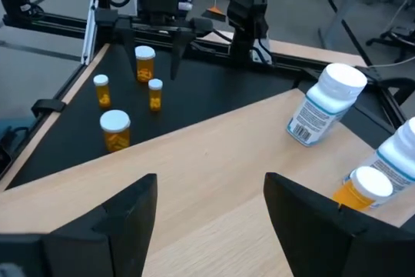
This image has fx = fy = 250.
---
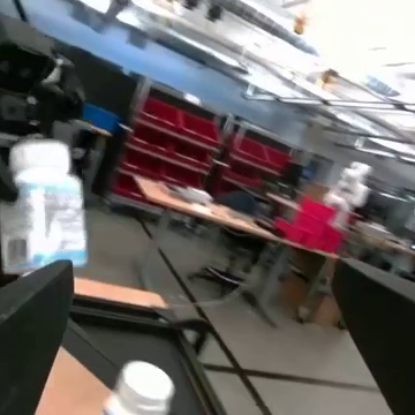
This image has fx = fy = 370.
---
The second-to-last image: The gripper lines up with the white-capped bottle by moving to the right.
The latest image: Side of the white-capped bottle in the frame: left.
